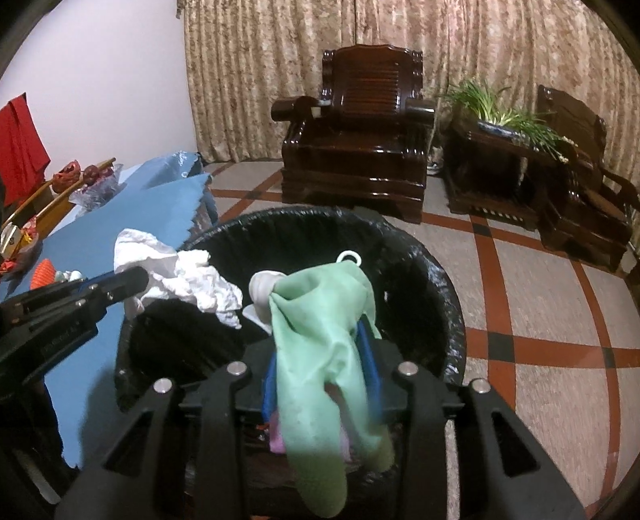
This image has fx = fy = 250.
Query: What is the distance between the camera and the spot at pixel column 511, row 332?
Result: 660 mm.
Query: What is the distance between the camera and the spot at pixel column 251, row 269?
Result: 341 mm.
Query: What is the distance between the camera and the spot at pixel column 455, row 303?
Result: 194 mm.
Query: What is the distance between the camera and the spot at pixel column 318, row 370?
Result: 85 mm.
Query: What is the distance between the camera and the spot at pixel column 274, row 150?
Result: 2138 mm.
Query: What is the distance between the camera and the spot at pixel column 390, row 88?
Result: 1307 mm.
